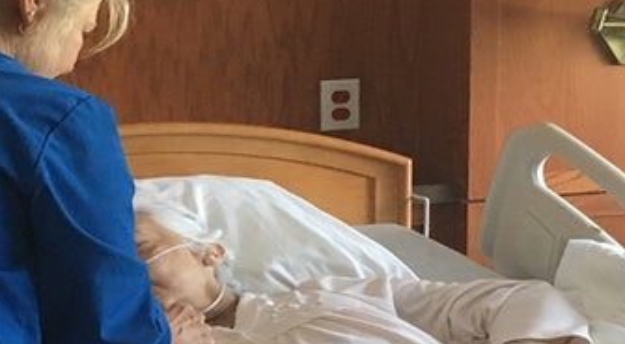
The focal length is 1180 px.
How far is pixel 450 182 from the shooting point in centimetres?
249

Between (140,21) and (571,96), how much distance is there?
0.88 meters

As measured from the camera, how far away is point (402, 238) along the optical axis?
2.21 meters

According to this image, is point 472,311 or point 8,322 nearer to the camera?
point 8,322

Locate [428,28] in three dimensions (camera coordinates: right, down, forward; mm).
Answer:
(241, -300, 2515)

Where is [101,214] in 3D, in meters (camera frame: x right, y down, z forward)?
(-0.20, 0.04, 1.10)

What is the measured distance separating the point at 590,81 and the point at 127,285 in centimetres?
154

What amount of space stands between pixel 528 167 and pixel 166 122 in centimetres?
77

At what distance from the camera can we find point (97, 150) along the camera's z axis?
110 cm

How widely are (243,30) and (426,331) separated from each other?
927mm

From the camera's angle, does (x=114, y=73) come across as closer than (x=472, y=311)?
No

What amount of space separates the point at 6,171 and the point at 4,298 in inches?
4.8

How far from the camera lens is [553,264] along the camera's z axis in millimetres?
1921

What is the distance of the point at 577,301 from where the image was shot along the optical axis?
1.74 metres

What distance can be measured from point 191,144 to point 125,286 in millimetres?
1143

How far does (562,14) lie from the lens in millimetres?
2412

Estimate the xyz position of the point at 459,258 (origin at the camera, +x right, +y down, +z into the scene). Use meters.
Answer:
(0.26, 0.15, 2.12)

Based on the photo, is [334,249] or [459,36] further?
[459,36]

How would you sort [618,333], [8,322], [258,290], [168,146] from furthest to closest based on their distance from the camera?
[168,146]
[258,290]
[618,333]
[8,322]

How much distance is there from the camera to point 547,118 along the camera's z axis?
8.01 feet

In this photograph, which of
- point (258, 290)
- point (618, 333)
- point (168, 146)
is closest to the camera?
point (618, 333)

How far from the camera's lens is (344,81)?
2.51 meters

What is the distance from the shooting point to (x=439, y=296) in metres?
1.75
